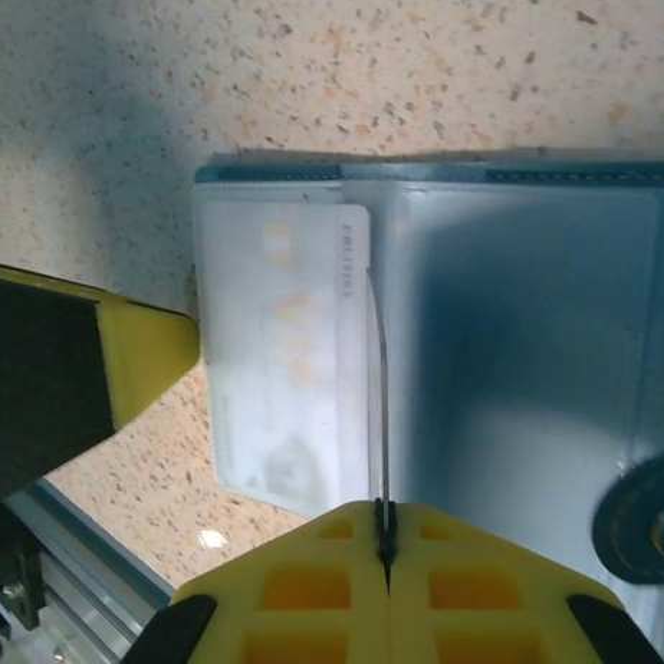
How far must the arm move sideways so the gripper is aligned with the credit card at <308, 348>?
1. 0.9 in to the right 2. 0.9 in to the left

2. 0.9 in to the left

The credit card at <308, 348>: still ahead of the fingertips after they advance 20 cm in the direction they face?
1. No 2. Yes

1. No

